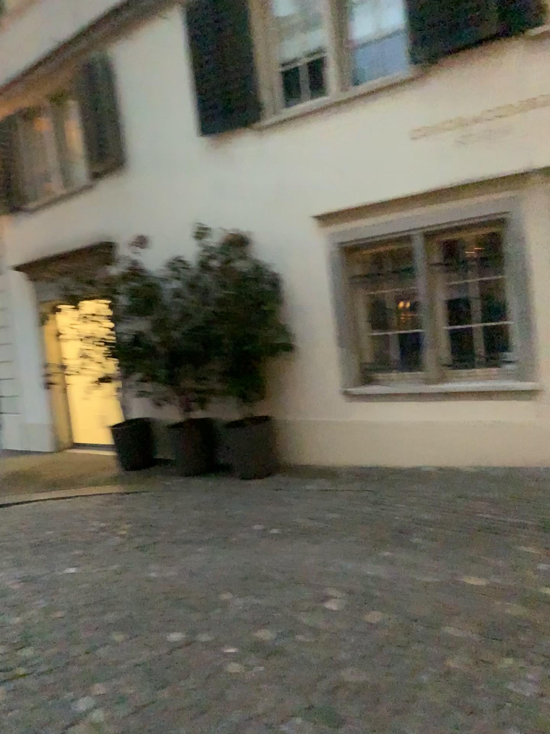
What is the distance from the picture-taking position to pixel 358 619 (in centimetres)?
282

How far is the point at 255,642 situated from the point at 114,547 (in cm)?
185

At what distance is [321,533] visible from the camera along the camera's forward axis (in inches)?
159

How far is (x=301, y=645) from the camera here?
2.66m

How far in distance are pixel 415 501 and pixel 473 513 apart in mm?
501

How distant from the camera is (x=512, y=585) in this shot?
2979mm

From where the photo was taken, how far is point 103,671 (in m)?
2.65

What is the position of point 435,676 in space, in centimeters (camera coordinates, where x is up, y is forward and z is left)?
(-121, 231, -61)

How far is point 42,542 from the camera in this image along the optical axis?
461 centimetres

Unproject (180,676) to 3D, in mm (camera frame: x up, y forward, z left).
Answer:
(-1318, 2523, 387)

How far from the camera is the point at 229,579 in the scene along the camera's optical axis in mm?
3463

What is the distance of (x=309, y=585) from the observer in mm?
3254

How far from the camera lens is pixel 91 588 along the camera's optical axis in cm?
362

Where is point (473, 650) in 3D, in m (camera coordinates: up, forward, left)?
(-1.17, 2.45, -0.80)

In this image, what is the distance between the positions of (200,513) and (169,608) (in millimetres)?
1616
